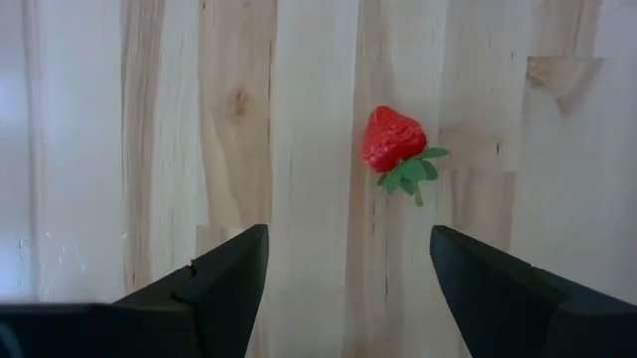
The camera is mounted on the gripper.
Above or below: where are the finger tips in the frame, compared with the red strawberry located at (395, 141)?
Below
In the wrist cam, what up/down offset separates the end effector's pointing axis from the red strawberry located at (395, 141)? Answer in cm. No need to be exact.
2 centimeters up
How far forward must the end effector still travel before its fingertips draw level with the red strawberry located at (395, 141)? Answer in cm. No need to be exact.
5 centimeters
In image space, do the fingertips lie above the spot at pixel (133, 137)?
No
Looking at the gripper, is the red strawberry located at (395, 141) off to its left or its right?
Right
